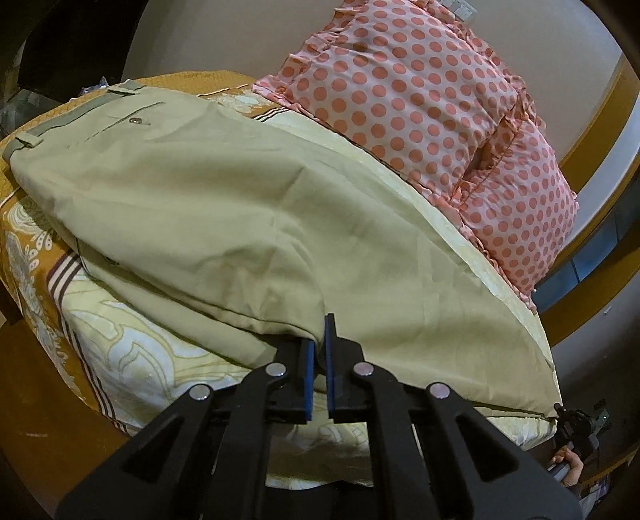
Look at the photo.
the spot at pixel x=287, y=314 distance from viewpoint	0.102 m
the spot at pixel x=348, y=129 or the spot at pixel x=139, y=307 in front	the spot at pixel x=139, y=307
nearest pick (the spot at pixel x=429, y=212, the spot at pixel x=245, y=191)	the spot at pixel x=245, y=191
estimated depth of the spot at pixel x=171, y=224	0.100 m
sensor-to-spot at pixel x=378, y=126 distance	0.403 m
